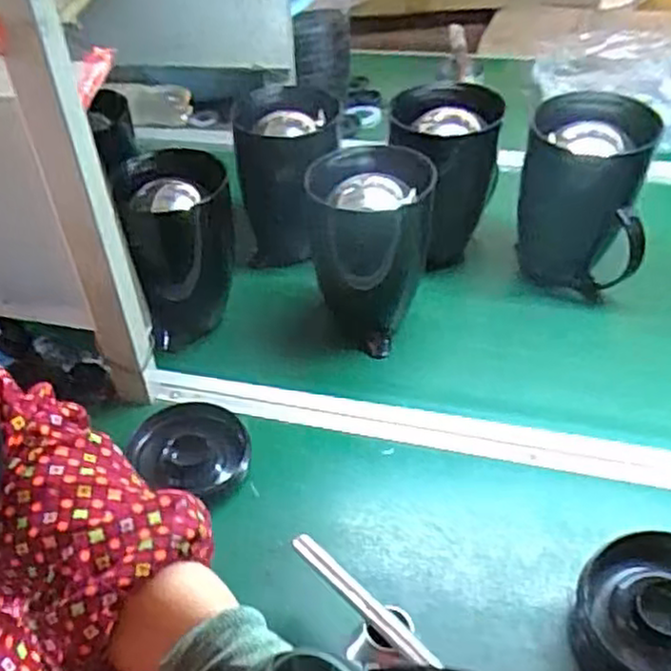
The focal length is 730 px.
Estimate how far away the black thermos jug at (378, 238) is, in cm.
80.0
